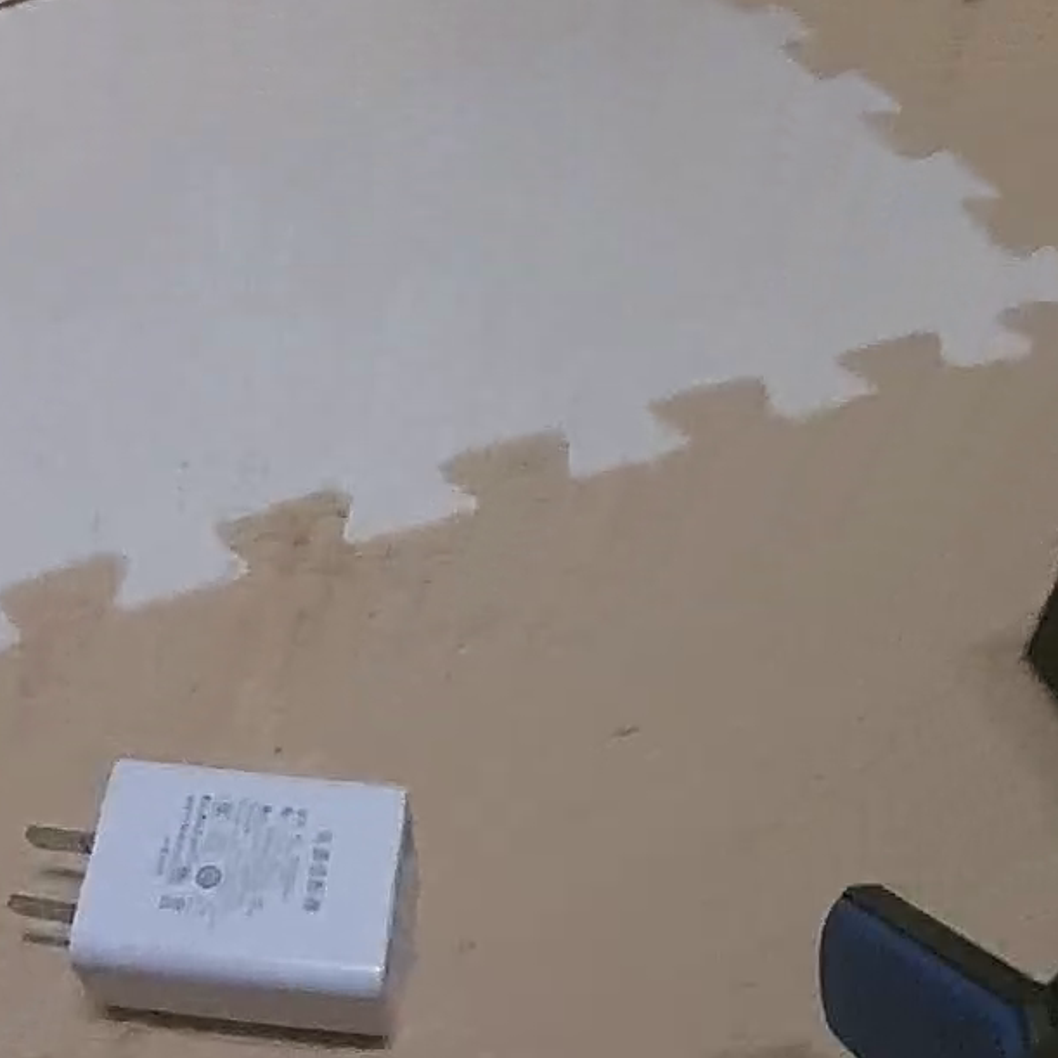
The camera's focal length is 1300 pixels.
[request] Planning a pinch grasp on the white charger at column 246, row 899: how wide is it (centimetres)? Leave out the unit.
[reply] 5
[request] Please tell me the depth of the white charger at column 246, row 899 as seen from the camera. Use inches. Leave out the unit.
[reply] 7
